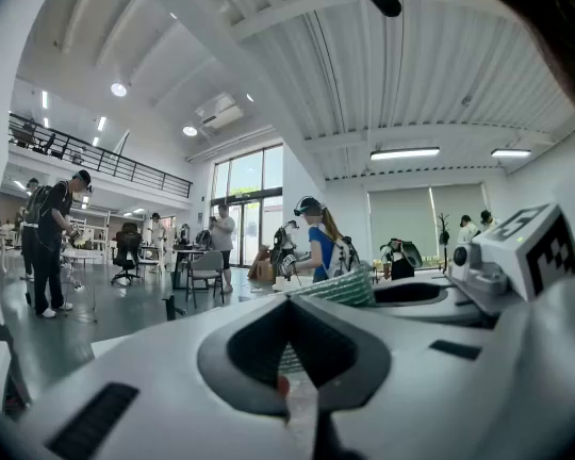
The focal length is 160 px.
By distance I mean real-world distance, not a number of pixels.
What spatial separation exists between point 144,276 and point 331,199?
4761 millimetres

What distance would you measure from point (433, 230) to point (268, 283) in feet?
13.69

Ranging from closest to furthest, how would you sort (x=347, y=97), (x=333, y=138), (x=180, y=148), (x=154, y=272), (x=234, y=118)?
1. (x=347, y=97)
2. (x=333, y=138)
3. (x=154, y=272)
4. (x=234, y=118)
5. (x=180, y=148)

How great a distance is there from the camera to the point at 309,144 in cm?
226.6

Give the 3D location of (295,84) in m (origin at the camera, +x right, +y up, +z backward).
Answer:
(0.082, 1.531, -1.312)

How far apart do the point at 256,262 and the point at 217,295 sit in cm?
158.6

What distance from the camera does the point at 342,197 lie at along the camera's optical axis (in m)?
3.96

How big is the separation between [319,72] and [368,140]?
114.9 centimetres

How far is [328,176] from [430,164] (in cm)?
244.6

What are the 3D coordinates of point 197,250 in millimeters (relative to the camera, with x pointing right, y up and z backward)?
(-1469, -356, -2436)

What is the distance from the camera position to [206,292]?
2.56 m

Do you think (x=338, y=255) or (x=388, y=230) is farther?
(x=388, y=230)

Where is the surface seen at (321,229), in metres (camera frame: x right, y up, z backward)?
(0.273, 0.003, -1.291)

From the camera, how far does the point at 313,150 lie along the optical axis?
226.3 centimetres

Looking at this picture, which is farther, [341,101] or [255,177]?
[255,177]

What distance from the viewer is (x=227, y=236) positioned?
9.243 ft

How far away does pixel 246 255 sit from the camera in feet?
17.42

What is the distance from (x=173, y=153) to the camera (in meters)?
5.15

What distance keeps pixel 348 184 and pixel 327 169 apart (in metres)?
0.85

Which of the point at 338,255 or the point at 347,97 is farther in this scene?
the point at 347,97

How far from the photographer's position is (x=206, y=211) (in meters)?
5.68

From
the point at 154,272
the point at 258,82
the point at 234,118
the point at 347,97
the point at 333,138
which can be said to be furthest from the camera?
the point at 234,118

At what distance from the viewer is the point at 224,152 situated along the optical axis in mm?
5489
